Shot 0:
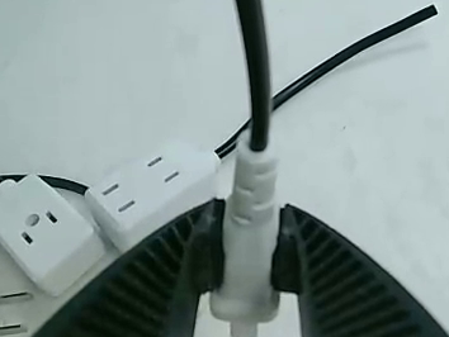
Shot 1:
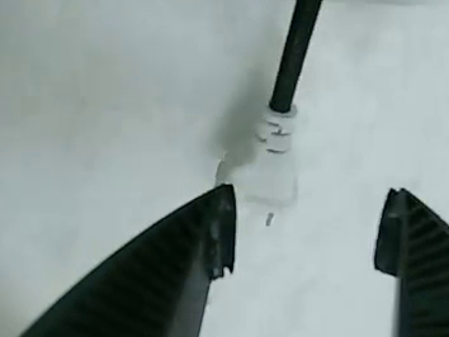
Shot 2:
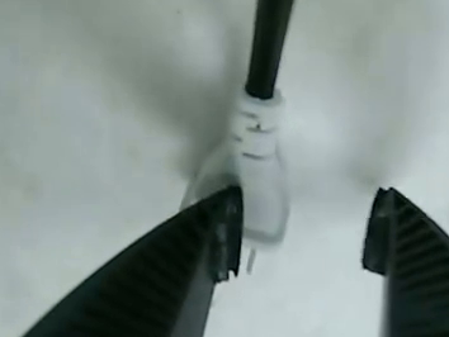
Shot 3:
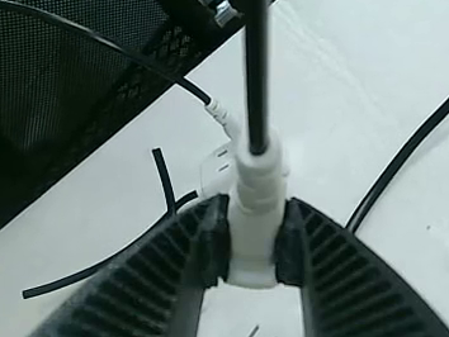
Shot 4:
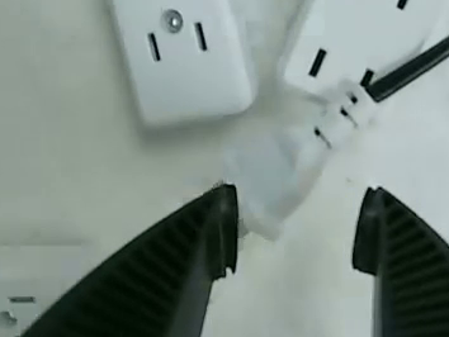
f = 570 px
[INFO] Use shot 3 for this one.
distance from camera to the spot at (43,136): 79.6 cm.
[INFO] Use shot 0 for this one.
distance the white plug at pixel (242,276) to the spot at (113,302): 3.9 cm.
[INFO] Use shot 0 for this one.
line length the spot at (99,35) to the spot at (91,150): 8.5 cm.
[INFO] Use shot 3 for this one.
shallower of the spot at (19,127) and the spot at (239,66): The spot at (239,66).
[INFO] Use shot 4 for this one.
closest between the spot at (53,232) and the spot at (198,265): The spot at (198,265).
